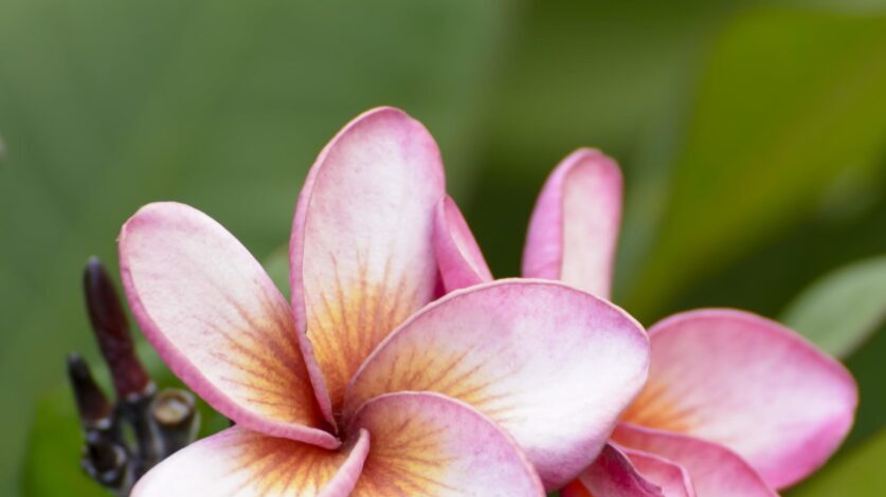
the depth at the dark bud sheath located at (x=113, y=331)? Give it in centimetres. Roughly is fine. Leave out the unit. 29
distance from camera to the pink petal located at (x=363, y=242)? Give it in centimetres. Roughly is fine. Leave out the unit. 27
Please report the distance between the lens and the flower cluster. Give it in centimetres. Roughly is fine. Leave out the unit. 26
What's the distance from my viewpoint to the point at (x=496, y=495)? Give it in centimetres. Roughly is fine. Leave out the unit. 25
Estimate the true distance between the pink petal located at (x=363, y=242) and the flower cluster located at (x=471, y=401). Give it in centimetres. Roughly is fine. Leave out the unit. 3
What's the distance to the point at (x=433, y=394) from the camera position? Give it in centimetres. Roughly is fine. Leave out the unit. 25
